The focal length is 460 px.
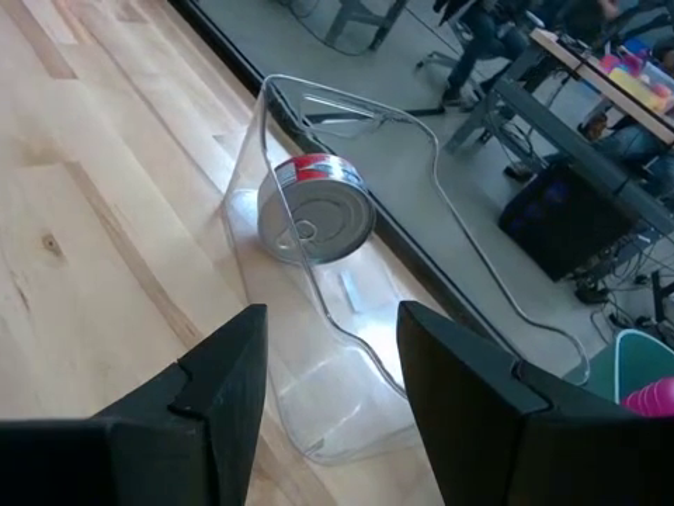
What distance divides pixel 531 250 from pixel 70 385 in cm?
275.2

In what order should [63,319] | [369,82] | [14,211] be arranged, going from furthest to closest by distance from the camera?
[369,82] → [14,211] → [63,319]

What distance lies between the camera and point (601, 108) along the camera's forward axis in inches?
103.80

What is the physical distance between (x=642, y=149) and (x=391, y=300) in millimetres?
2675

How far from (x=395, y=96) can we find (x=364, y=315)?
314.3 centimetres

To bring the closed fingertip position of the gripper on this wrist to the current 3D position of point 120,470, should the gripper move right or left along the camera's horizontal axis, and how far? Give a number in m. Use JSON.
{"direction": "left", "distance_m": 0.019}

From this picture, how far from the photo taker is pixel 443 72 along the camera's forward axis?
407.2 cm

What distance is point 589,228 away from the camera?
249.1cm

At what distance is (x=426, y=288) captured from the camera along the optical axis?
0.438m

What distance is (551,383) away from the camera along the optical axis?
0.070m

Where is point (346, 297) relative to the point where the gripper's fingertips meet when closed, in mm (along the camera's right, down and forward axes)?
(5, 18, 266)

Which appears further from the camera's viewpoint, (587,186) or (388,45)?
(388,45)

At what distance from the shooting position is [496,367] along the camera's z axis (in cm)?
7.4

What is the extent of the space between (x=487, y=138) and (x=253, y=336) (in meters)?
3.507

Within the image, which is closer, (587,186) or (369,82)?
(587,186)

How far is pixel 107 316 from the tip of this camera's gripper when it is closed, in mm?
203

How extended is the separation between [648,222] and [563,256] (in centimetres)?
41.0

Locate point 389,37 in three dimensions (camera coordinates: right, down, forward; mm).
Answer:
(458, -1903, 4064)

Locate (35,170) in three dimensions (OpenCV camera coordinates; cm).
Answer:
(-20.5, -5.6, 29.4)

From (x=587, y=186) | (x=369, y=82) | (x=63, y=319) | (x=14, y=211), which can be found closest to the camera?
(x=63, y=319)

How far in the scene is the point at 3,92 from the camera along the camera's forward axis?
0.322 m

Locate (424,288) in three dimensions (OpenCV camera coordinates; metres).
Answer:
(0.081, 0.033, 0.438)

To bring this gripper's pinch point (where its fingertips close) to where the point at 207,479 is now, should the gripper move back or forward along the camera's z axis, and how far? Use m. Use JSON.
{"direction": "back", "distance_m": 0.052}

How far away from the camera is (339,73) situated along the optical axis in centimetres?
304.0

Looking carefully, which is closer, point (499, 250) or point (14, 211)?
point (14, 211)

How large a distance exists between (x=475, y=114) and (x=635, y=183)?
3.181 ft

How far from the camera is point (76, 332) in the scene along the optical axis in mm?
242
